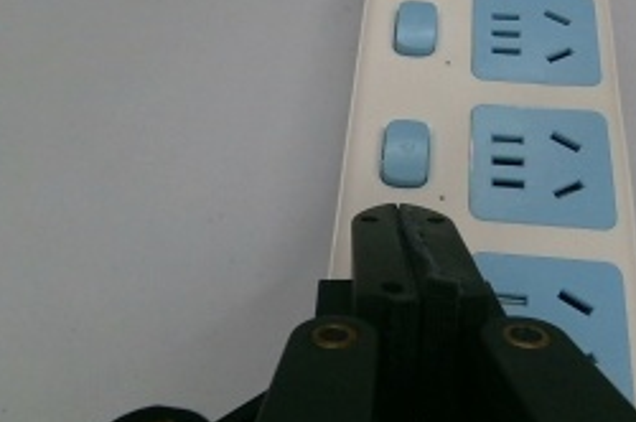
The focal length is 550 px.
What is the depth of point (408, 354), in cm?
7.8
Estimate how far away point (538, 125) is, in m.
0.139
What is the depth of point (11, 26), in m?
0.200
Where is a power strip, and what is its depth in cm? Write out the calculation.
Pixel: (487, 130)
Edges: (342, 179), (627, 179)
Size in the image = 627 - 342 = 285 px
Actual size ≈ 6.9 cm
Depth = focal length × actual size / size in the image = 550 × 6.9 / 285 = 13.3 cm
